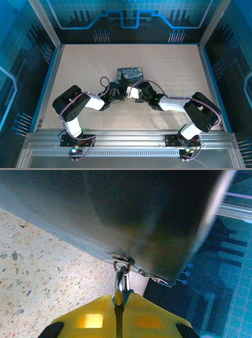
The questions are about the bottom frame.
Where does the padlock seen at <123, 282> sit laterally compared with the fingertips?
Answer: right: 0.2cm
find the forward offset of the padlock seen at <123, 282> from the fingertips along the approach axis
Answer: 0.9cm
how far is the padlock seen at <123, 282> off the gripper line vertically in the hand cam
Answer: up: 0.8cm
